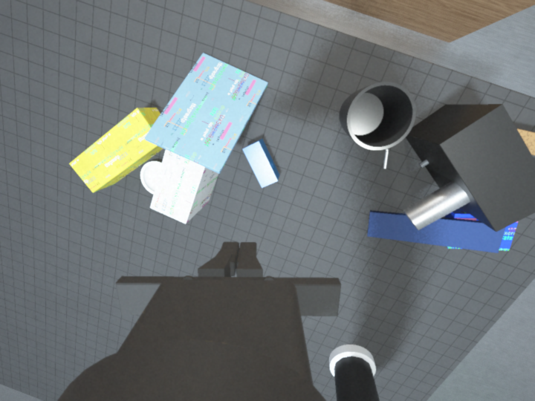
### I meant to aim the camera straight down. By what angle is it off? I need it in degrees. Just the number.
22

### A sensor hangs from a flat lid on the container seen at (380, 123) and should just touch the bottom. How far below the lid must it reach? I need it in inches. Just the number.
4.1

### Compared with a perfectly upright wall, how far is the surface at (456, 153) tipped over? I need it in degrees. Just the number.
90

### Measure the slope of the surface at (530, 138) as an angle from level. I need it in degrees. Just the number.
0

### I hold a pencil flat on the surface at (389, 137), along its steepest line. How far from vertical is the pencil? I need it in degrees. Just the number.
0

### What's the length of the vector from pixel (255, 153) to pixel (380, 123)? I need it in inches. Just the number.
7.3

